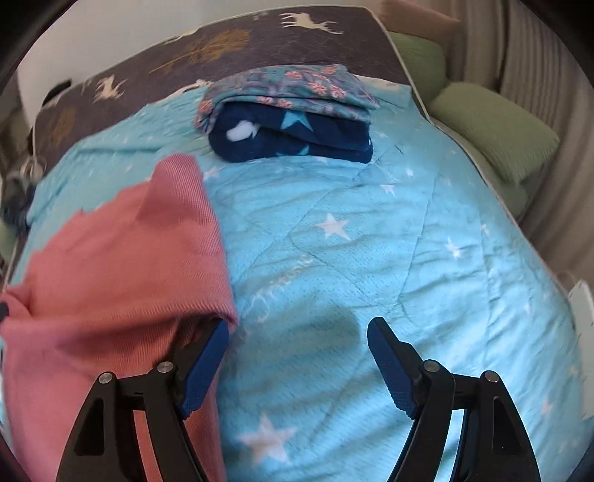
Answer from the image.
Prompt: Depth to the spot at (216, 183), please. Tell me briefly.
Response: Somewhere near 222 mm.

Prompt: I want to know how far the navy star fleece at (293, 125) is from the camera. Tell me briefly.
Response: It's roughly 215 mm from the lens.

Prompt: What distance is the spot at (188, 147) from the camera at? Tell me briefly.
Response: Around 305 mm.

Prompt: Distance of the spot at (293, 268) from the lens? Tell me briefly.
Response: Roughly 151 mm.

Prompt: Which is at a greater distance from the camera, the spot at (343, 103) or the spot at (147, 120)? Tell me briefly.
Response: The spot at (147, 120), by depth.

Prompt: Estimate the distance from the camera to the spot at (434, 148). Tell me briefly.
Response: Close to 394 mm.

